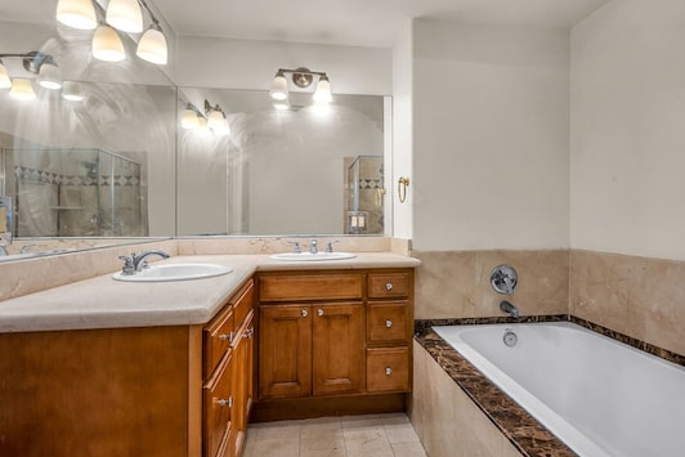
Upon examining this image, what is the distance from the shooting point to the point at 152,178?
8.02ft

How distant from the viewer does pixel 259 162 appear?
8.95ft

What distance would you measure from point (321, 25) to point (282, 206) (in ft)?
3.83

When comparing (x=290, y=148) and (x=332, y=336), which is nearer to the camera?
(x=332, y=336)

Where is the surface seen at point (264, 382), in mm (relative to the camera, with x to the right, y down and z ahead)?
(-416, 835, 2172)

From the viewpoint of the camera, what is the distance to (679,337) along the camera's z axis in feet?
5.52

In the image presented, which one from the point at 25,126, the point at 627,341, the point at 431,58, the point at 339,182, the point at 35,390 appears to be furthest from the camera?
the point at 339,182

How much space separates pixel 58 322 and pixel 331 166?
1961mm

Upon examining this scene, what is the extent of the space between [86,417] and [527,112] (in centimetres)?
254

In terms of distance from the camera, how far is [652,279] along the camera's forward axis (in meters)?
1.83

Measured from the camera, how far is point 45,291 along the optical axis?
4.48ft

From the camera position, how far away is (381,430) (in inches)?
85.8

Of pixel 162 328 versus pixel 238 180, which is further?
pixel 238 180

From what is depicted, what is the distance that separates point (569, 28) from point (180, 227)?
277 centimetres

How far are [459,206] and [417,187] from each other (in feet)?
0.91

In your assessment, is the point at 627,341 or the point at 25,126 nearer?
the point at 25,126

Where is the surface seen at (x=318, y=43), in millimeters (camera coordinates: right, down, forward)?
(-155, -1259, 2738)

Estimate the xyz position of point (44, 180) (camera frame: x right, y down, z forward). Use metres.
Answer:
(-1.07, -0.17, 1.49)

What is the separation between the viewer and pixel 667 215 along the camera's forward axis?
1754mm

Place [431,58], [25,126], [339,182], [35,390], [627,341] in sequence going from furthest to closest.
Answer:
[339,182] → [431,58] → [627,341] → [25,126] → [35,390]

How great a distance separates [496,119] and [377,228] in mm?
1042

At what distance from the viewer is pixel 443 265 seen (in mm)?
2345

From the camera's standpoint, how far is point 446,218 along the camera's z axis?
2.36m
